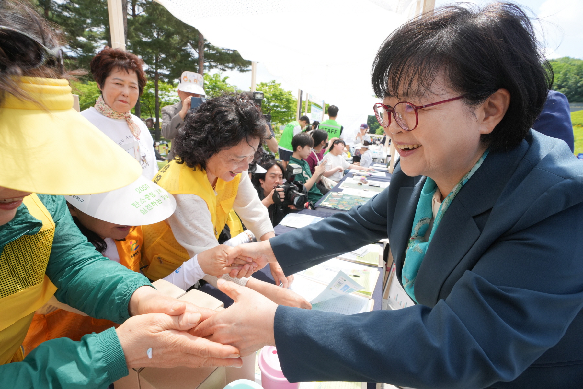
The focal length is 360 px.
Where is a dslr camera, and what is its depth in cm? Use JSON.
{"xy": [291, 189], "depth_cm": 221.7}
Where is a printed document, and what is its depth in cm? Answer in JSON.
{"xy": [299, 220], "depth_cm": 197.2}
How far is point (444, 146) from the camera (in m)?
0.806
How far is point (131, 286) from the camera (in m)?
0.931
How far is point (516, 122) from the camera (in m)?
0.791
